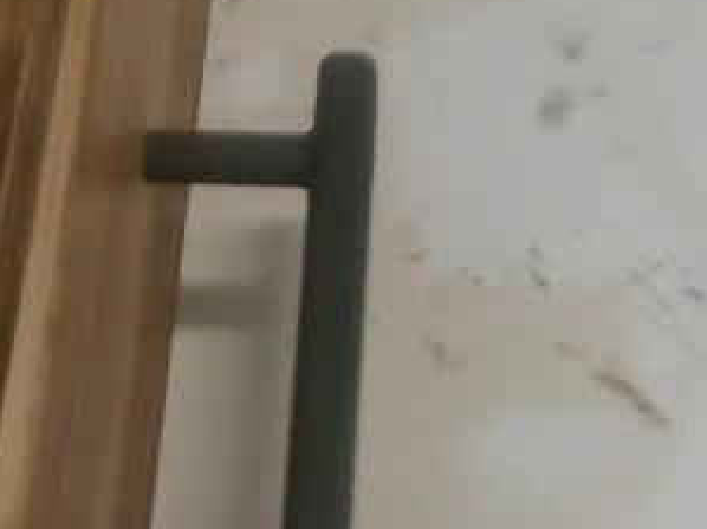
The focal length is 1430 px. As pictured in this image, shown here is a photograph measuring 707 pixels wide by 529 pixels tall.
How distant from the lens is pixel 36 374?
0.261 metres

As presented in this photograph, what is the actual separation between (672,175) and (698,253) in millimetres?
25

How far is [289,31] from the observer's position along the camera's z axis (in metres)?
0.438

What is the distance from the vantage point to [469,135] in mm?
418

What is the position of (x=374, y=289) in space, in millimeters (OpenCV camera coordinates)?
(6, 7, 398)

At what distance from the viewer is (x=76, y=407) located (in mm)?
286

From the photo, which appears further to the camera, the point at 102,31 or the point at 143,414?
the point at 143,414

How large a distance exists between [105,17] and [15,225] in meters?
0.059

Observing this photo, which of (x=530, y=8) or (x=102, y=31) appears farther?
(x=530, y=8)

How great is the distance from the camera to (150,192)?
14.06 inches

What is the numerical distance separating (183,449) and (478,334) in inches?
3.39

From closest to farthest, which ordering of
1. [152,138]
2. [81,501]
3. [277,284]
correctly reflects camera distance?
[81,501] < [152,138] < [277,284]

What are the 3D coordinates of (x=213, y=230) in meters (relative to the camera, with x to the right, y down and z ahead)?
(-0.040, -0.010, 0.409)

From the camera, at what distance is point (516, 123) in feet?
1.374

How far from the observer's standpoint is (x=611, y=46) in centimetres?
42.8

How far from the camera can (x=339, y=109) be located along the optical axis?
1.141 ft

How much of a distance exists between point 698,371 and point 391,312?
0.082 meters
